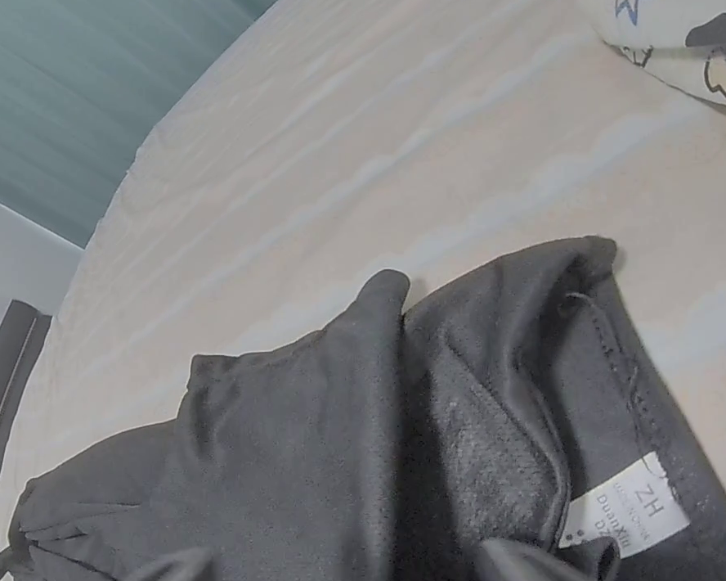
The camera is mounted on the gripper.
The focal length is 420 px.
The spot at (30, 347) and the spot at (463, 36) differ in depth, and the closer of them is the spot at (463, 36).
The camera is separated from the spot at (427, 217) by 188mm.
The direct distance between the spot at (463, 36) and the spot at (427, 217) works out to 147mm.
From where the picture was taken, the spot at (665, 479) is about 83mm away.
